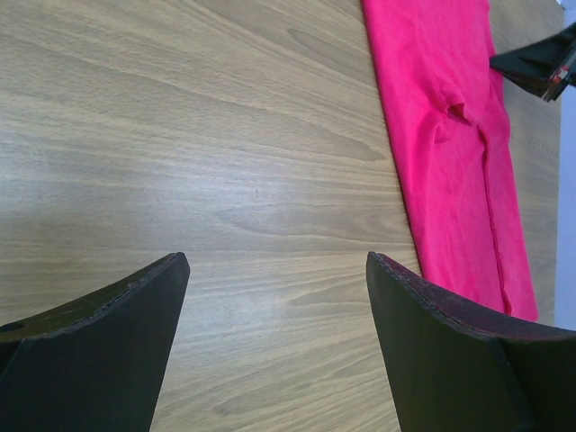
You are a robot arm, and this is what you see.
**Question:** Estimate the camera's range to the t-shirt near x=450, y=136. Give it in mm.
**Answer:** It's 423 millimetres away.

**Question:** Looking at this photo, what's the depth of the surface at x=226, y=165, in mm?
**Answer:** Looks like 244 millimetres.

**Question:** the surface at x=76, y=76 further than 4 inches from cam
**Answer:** yes

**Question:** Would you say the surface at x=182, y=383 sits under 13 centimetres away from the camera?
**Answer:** no

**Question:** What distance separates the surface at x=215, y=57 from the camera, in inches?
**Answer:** The depth is 9.4 inches.

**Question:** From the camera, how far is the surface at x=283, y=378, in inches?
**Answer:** About 11.0 inches from the camera.

